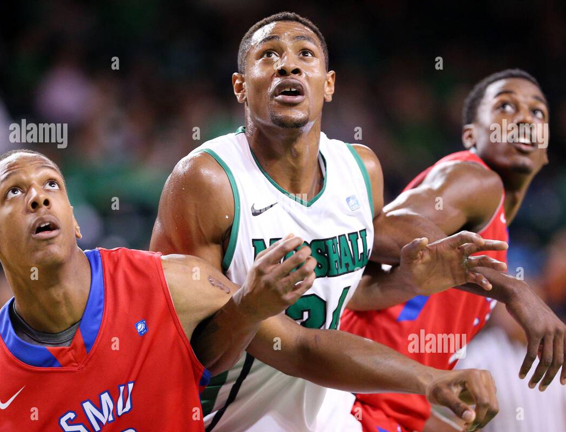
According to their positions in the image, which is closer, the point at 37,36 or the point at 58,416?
the point at 58,416

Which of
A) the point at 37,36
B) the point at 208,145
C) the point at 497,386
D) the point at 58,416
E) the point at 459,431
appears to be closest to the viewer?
the point at 58,416

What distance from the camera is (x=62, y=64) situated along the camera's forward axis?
4914 millimetres

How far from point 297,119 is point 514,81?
1.46 m

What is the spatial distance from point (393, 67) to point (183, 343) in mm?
3447

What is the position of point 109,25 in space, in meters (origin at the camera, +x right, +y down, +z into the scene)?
(-1.15, -1.27, 5.04)

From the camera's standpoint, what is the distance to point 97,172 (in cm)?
460

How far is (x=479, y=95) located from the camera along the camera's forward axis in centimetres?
376

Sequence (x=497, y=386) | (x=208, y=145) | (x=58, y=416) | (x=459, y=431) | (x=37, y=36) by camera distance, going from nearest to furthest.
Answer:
(x=58, y=416) → (x=208, y=145) → (x=459, y=431) → (x=497, y=386) → (x=37, y=36)

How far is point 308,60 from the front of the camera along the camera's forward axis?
2.66 metres

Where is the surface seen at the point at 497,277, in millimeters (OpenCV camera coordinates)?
(749, 215, 2639)

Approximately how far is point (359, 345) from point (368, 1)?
341cm

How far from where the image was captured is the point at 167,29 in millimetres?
5103

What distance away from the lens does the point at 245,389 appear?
2.67 m

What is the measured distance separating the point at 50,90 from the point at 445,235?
3.00 metres

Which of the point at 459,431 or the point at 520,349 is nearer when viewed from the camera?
the point at 459,431

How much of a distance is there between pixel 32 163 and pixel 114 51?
295 centimetres

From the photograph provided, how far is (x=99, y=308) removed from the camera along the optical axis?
2217 millimetres

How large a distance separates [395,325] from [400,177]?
187 cm

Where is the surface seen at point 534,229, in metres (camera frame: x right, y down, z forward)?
(1.64, 0.09, 4.93)

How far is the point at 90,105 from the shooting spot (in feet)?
16.0

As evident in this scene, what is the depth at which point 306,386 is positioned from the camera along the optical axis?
271cm

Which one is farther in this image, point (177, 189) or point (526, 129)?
point (526, 129)
